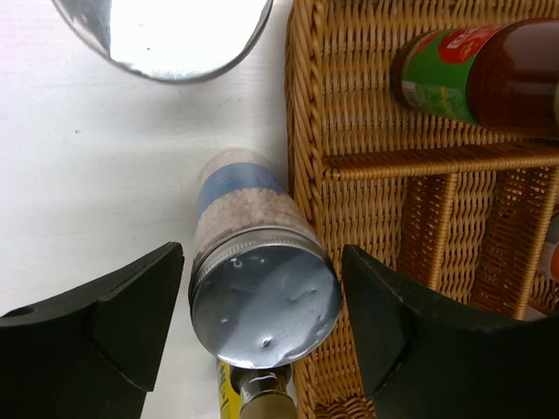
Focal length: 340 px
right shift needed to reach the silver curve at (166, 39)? no
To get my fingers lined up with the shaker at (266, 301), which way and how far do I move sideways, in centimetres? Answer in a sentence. I need to move sideways to line up with the shaker at (266, 301), and the move is 0.3 centimetres to the right.
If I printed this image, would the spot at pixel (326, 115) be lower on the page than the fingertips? No.
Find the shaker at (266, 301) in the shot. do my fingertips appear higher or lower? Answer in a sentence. The fingertips are higher in the shot.
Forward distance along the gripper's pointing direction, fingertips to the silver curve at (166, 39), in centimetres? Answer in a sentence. In the gripper's forward direction, the gap from the tips to the silver curve at (166, 39) measures 1.1 centimetres.
